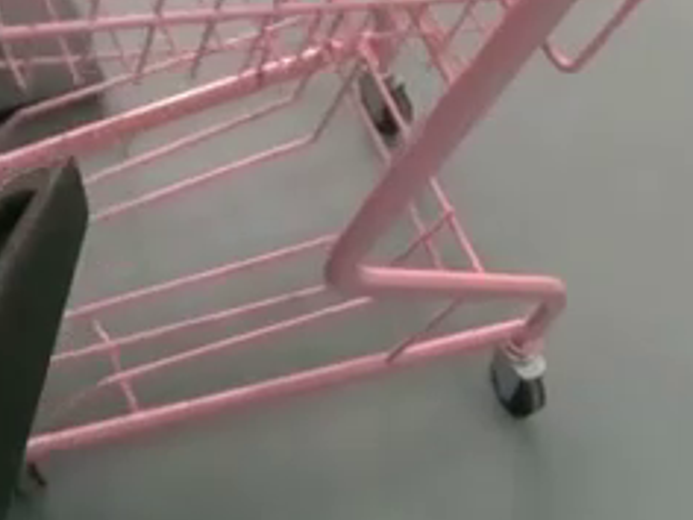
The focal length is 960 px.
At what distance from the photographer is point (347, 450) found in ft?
3.169

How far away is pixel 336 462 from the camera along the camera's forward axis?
95.9 centimetres

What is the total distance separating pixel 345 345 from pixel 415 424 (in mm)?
108

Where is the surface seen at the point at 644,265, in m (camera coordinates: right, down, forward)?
(0.347, 0.008, 1.136)

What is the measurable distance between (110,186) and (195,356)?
0.232 m

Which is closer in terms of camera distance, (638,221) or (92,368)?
(92,368)

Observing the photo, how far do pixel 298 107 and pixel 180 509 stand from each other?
0.487 metres

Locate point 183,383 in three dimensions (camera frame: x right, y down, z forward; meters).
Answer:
(-0.163, 0.123, 0.968)

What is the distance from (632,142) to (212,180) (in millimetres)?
532

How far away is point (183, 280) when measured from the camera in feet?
3.330

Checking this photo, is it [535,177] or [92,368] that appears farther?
[535,177]

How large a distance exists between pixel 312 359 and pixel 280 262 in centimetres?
11.6

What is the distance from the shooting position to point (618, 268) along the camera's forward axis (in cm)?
113.0

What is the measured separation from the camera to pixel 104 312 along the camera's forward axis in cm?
98.5

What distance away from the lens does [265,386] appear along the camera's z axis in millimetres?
924

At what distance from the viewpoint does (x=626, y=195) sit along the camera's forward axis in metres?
1.179

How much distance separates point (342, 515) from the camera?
93.9cm

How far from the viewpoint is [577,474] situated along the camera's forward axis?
999mm

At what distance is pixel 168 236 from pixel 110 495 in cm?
27.9

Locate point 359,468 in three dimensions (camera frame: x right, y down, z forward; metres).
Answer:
(0.010, 0.206, 0.960)
